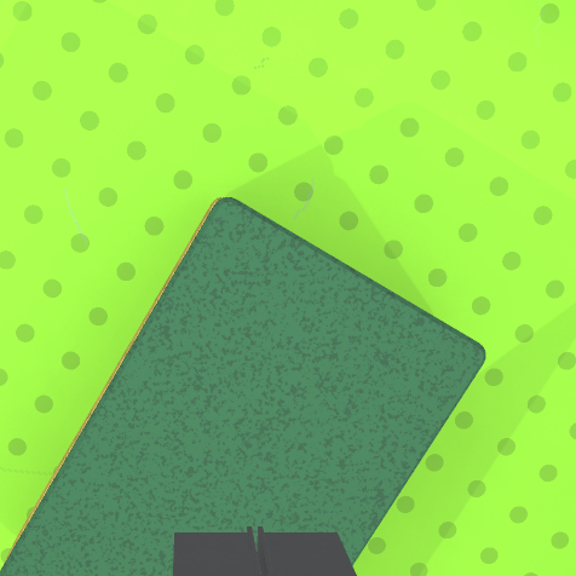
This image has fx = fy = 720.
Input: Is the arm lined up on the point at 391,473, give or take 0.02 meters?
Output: No.
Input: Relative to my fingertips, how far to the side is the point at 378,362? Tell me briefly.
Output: Maybe 0.031 meters to the right.
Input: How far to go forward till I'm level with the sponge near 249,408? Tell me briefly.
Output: About 0.053 meters, forward only.
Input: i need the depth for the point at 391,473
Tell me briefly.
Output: 0.155 meters.
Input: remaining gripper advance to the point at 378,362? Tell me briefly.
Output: The point at 378,362: 0.053 meters.
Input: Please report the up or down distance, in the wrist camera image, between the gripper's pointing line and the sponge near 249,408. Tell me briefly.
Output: Move 0.006 meters up.
